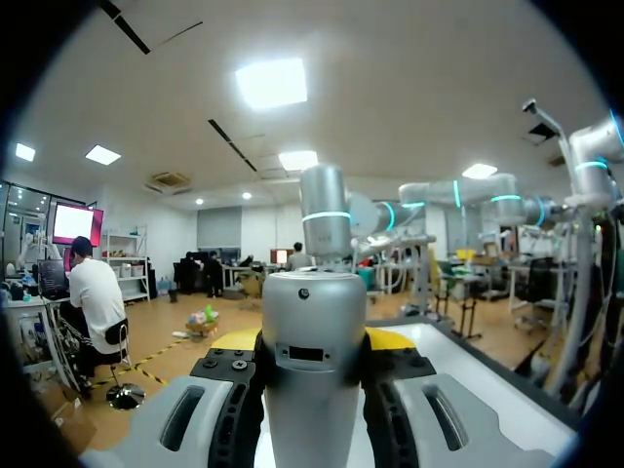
Along whichever side is longest, how long is the grey cylinder @ (324, 195) in mm? Answer: About 190 mm.
Ignore everything else; how wide is the grey cylinder @ (324, 195) in mm? Answer: About 92 mm.
How far away from the viewer does the grey cylinder @ (324, 195) sit in mm? Answer: About 395 mm.
